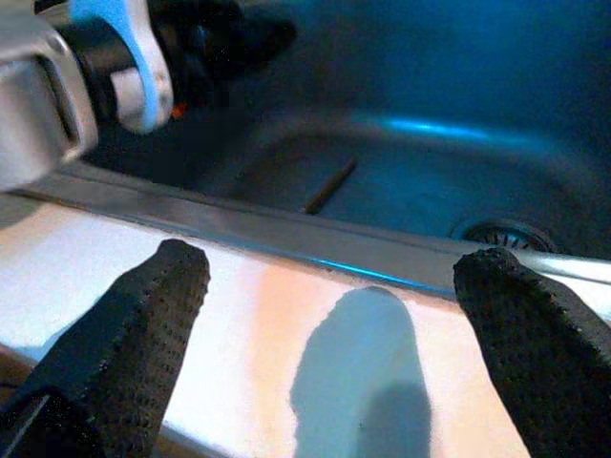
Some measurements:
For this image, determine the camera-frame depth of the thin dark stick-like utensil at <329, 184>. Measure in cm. Looks like 44.4cm.
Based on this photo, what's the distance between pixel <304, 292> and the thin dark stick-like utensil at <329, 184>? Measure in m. My estimate is 0.318m.
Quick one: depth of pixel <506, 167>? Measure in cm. 42.0cm, roughly.
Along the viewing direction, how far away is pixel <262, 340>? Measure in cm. Its depth is about 12.3cm.
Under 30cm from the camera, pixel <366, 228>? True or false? True
